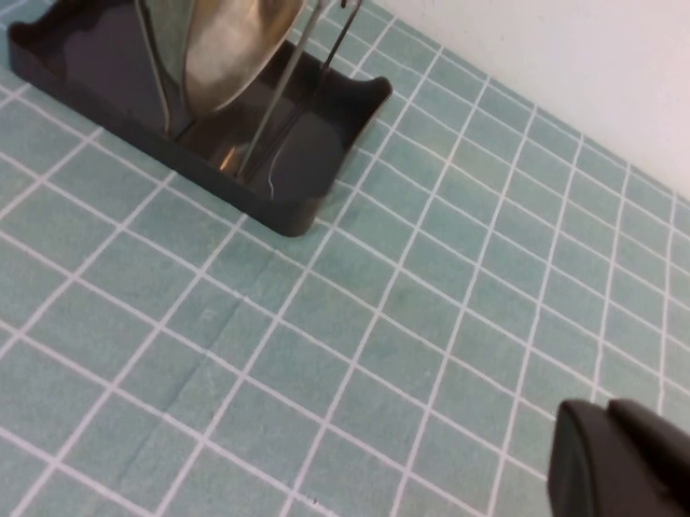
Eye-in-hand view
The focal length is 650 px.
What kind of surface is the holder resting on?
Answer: A tiled surface with pale grout lines
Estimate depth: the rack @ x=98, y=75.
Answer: 0.395 m
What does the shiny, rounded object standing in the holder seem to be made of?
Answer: Metal
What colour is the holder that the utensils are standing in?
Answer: The holder is dark brown or black.
